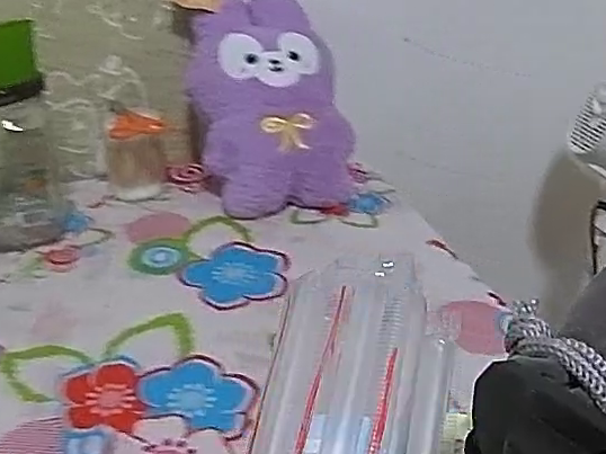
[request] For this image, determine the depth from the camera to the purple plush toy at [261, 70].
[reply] 578 mm
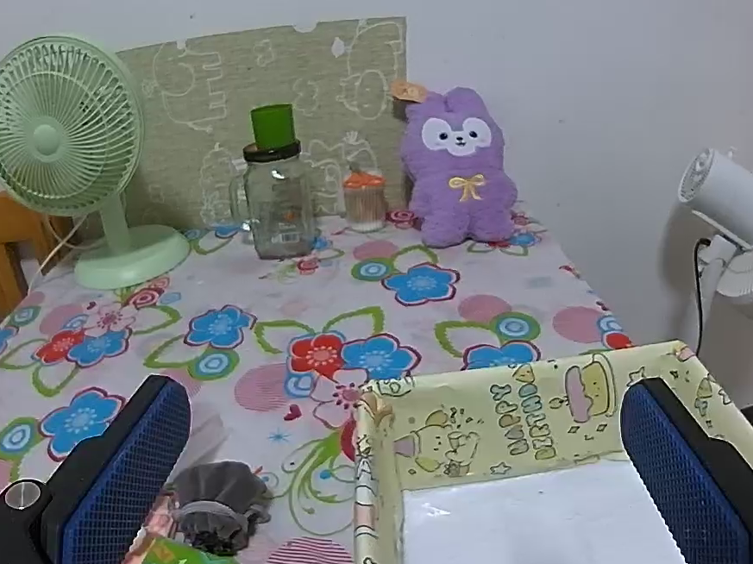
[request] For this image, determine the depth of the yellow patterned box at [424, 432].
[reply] 284 mm
